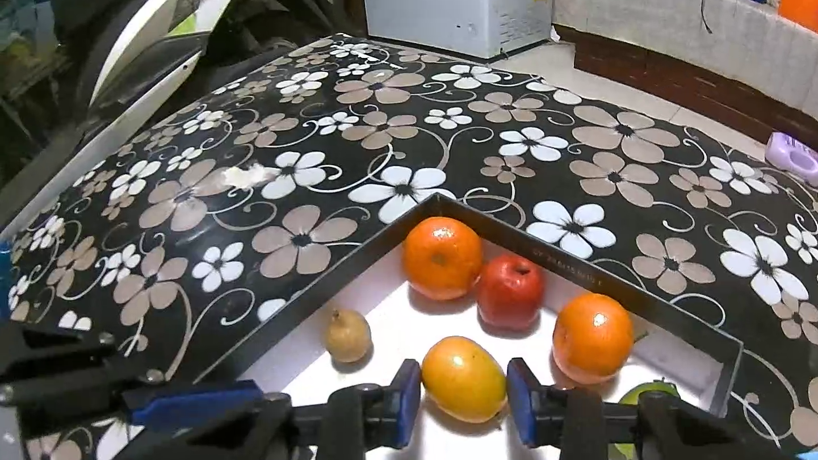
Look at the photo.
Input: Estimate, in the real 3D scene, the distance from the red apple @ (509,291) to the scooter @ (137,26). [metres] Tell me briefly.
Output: The estimated distance from the scooter @ (137,26) to the red apple @ (509,291) is 1.062 m.
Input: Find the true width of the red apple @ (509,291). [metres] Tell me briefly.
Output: From the image, the width of the red apple @ (509,291) is estimated at 0.031 m.
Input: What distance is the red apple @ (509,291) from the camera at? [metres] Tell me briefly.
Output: In this image, the depth of the red apple @ (509,291) is roughly 0.193 m.
